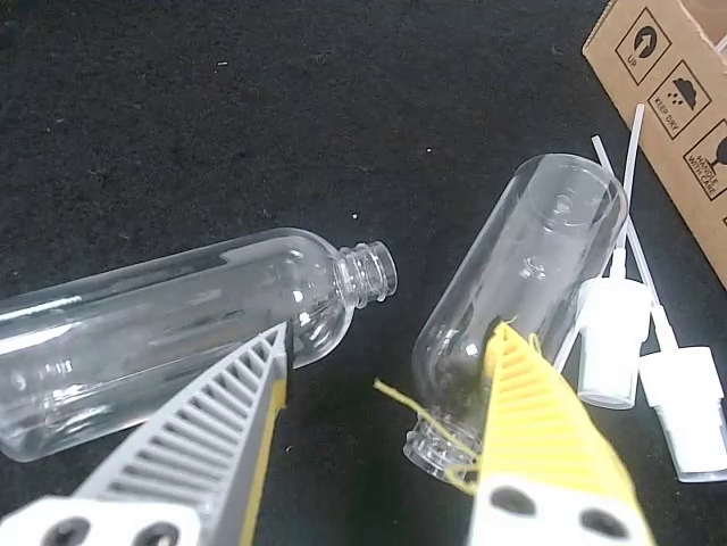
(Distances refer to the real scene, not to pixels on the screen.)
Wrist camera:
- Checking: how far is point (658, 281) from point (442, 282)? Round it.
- In the real scene, point (658, 281) and point (442, 282) are separated by 0.09 metres, point to point.
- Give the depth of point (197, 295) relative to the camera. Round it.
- Point (197, 295) lies at roughly 0.15 metres from the camera.
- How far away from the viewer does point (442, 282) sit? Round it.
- Point (442, 282) appears at a camera distance of 0.19 metres.
